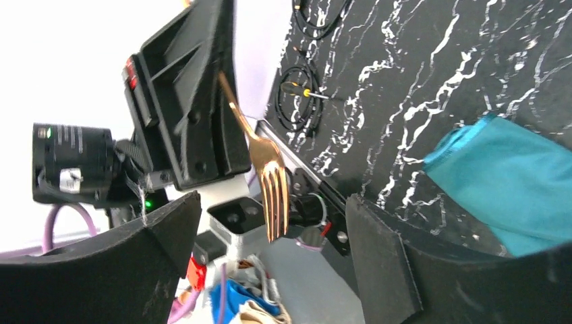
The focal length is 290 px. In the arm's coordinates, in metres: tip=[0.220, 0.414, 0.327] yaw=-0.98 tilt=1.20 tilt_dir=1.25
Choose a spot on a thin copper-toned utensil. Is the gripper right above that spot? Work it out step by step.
Thin copper-toned utensil: at (265, 154)
Where the gripper would land: (504, 174)
Gap right in the picture ≈ -0.022 m
Gap up in the picture ≈ 0.022 m
Picture right, in the arm's axes = (cos(yaw), sin(yaw)) = (cos(-0.98), sin(-0.98)) = (0.557, -0.830)
Picture up, in the arm's axes = (-sin(yaw), cos(yaw)) = (0.830, 0.557)
Move = gap right × picture right + gap up × picture up = -0.022 × (0.557, -0.830) + 0.022 × (0.830, 0.557) = (0.006, 0.031) m
New position = tip + move = (0.220, 0.414) + (0.006, 0.031) = (0.226, 0.445) m
Distance to move = √(0.006² + 0.031²) = 0.032 m
Lined up (within 0.02 m)? 0.032 ≥ 0.02, so no
